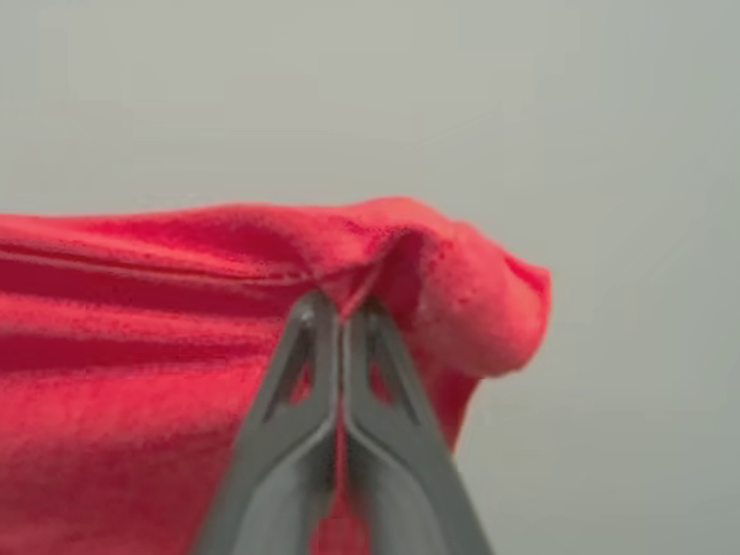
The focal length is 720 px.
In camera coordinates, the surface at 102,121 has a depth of 0.415 m.
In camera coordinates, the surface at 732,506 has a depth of 0.524 m.
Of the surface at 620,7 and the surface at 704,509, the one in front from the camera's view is the surface at 620,7.
